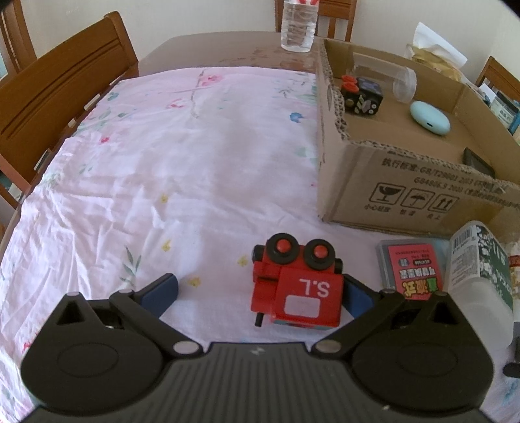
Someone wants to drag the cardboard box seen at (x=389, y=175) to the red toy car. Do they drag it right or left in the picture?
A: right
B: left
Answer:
B: left
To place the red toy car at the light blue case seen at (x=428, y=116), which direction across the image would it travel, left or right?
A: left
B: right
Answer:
B: right
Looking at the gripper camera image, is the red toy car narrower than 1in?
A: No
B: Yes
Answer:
A: No
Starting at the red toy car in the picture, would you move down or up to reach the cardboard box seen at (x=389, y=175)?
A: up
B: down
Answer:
A: up
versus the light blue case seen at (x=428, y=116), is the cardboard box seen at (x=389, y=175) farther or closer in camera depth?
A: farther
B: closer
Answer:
B: closer
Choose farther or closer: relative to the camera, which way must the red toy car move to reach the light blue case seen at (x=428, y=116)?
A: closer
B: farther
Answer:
B: farther
